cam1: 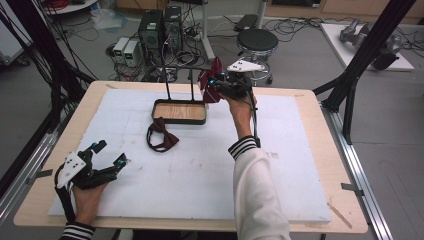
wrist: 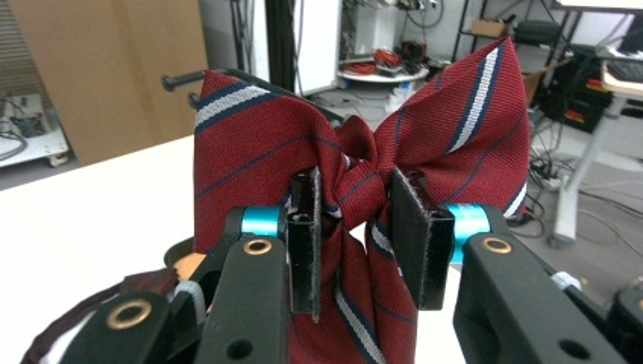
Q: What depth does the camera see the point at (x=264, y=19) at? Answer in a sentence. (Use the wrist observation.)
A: Relative to the camera, the point at (x=264, y=19) sits at a depth of 127.2 centimeters.
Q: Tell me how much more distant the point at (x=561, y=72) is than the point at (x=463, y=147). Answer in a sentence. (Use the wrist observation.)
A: The distance from the camera to the point at (x=561, y=72) minus the distance to the point at (x=463, y=147) comes out to 204.3 centimeters.
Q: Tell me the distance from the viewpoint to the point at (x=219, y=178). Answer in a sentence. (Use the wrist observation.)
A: Along the camera's viewing axis, the point at (x=219, y=178) is 9.4 centimeters out.
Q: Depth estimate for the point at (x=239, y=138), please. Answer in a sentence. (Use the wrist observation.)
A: Relative to the camera, the point at (x=239, y=138) sits at a depth of 9.1 centimeters.
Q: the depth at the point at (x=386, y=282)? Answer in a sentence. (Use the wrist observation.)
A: In camera coordinates, the point at (x=386, y=282) has a depth of 9.5 centimeters.
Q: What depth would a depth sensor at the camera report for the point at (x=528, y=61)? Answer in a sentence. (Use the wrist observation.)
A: The point at (x=528, y=61) is at a depth of 247.9 centimeters.
